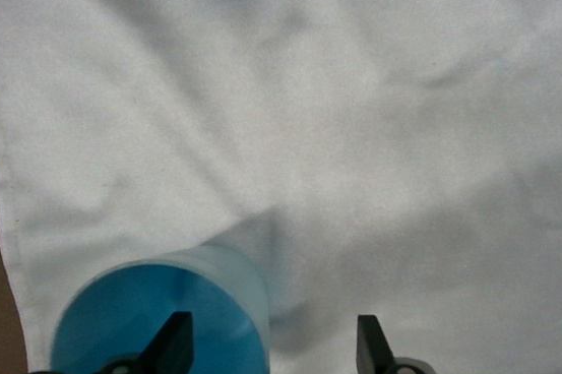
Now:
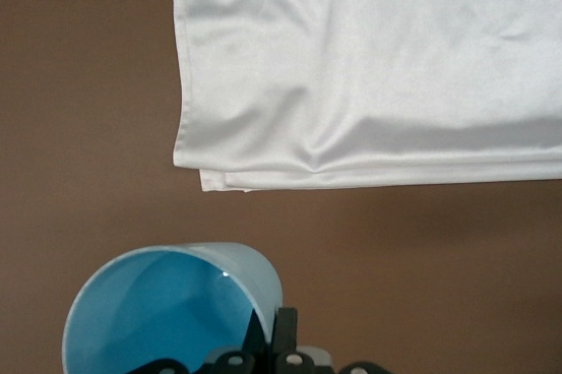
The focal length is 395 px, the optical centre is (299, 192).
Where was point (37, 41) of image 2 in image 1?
out of view
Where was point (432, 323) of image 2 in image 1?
out of view
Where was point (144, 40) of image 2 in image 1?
out of view
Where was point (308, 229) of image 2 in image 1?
out of view
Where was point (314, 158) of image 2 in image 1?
out of view
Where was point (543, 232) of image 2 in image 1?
out of view
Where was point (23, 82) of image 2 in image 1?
out of view
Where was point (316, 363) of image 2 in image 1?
on the gripper
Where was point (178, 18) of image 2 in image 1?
[7, 233]
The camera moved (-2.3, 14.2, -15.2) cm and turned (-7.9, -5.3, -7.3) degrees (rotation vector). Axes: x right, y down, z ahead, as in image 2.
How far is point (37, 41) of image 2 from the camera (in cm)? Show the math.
Same point in image 1: out of view, so can't triangulate
Depth ~ 41.0 cm
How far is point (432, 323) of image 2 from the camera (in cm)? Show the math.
Same point in image 1: out of view, so can't triangulate
Depth ~ 40.1 cm
